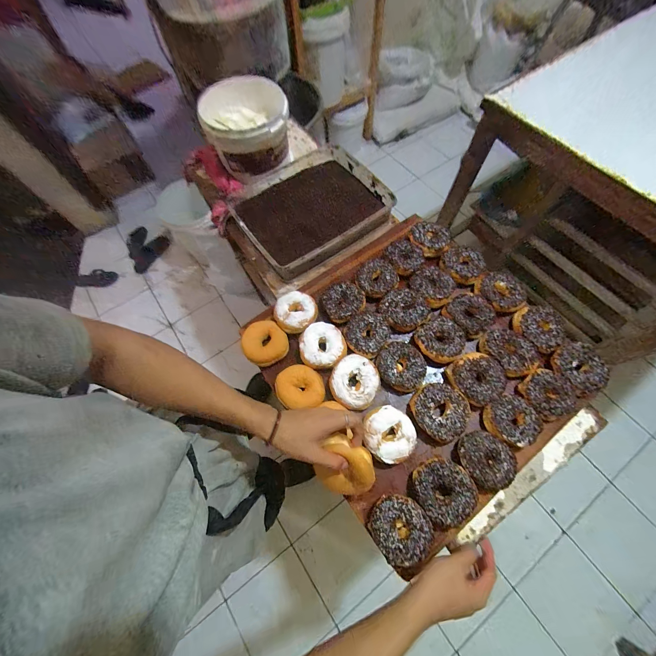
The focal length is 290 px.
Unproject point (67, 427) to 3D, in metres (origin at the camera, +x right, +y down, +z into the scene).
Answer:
(-0.208, 0.079, 0.230)

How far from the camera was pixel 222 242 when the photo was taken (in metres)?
1.27

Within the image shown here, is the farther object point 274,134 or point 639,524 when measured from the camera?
point 639,524

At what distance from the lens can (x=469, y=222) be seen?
4.972ft

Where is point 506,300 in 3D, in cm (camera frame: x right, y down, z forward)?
(39.8, -6.1, 64.1)

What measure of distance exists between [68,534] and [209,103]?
992 mm

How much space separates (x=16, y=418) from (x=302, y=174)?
82.0 centimetres

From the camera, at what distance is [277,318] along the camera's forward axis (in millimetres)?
638

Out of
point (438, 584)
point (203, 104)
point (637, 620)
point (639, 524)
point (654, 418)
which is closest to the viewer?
point (438, 584)

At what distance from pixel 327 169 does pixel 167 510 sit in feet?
2.75

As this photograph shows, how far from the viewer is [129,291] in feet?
5.79

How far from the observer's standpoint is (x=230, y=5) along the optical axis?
1138mm

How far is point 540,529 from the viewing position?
47.34 inches

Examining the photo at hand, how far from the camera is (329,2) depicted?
1563 mm

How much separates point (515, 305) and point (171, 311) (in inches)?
66.87

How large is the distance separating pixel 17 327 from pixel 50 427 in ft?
0.32

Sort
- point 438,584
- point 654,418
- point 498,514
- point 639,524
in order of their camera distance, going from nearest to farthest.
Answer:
point 438,584, point 498,514, point 639,524, point 654,418

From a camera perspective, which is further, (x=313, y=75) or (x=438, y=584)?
(x=313, y=75)

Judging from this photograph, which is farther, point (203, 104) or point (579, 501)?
point (579, 501)

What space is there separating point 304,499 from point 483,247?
59.38 inches

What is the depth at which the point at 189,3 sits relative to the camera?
1056 mm

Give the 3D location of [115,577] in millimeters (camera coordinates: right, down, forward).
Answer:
(-152, 179, 206)

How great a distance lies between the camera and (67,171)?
1.91 metres
